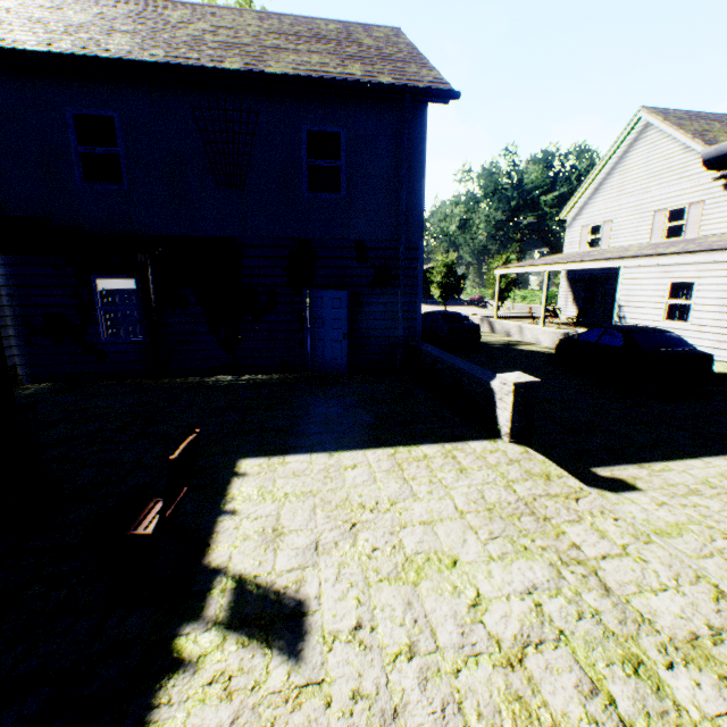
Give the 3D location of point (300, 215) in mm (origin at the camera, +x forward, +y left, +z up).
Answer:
(9070, 1573, 3699)

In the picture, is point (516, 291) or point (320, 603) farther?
point (516, 291)

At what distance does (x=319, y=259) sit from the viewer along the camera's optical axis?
30.7 ft

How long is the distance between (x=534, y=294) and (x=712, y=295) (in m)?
65.9

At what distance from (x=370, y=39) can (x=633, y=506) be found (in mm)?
14247

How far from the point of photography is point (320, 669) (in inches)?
88.7

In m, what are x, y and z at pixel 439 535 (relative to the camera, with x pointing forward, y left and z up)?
(3.46, -0.72, -1.64)

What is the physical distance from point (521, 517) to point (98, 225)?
33.5 ft

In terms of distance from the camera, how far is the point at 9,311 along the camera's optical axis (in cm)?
842

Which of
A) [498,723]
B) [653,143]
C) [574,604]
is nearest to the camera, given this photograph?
[498,723]

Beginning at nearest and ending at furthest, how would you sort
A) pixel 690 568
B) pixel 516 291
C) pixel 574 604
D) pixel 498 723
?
pixel 498 723
pixel 574 604
pixel 690 568
pixel 516 291

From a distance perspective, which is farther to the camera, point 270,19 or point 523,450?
point 270,19

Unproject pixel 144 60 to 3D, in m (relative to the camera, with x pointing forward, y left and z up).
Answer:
(7.68, 4.62, 6.40)

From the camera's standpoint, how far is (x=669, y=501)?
464 centimetres

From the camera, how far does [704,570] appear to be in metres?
3.13

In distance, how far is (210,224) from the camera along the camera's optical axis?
28.8 ft

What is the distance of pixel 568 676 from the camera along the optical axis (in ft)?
7.27

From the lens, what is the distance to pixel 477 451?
522 cm

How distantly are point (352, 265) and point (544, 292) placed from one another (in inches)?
576

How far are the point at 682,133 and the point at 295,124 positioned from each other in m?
18.8

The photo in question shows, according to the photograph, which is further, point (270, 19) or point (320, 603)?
point (270, 19)

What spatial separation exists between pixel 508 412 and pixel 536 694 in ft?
12.2

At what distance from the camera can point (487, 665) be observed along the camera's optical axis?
89.8 inches
